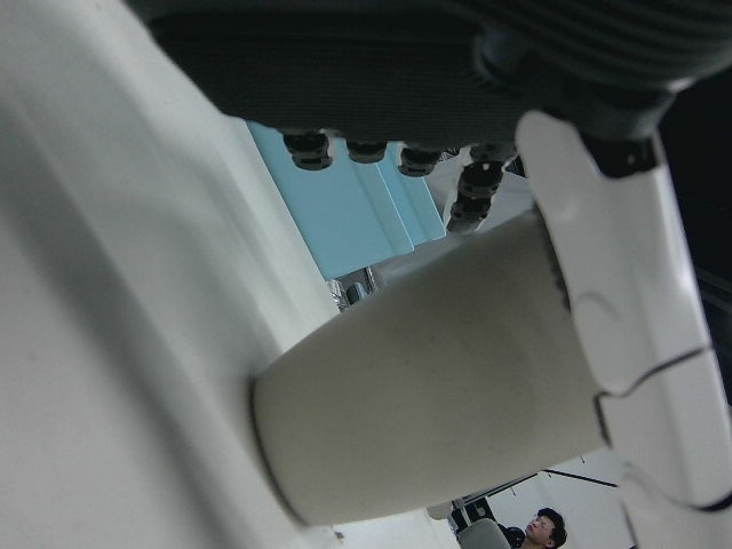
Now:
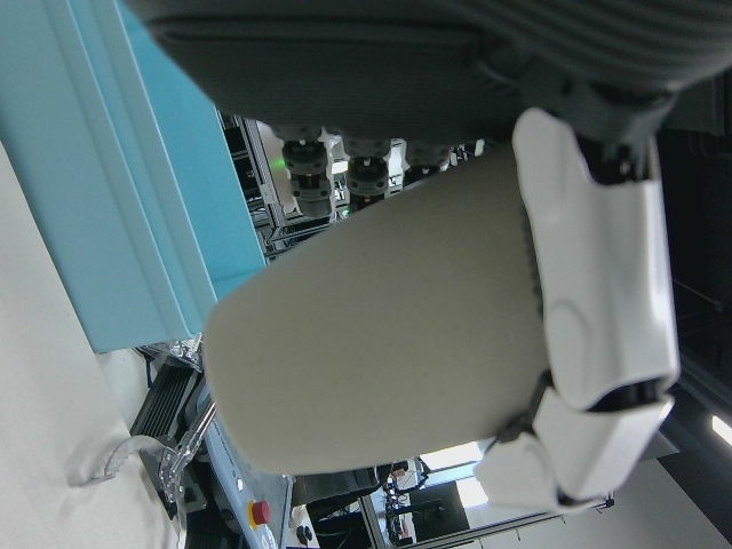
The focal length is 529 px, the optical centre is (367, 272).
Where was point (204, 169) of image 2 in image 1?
hidden
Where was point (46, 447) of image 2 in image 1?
hidden
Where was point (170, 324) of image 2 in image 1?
[396, 238]
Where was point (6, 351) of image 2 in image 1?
[301, 268]
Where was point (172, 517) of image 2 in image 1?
hidden
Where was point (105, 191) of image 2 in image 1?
hidden
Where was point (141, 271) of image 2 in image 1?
[364, 191]
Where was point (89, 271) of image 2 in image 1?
[315, 200]
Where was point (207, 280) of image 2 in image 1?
[426, 190]
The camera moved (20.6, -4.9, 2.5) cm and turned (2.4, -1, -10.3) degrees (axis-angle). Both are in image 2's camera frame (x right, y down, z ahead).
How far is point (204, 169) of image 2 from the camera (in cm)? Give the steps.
Same point in image 1: hidden, so can't triangulate
Depth ≈ 64.3 cm
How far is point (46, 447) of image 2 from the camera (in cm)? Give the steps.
Same point in image 1: hidden, so can't triangulate
Depth ≈ 37.6 cm
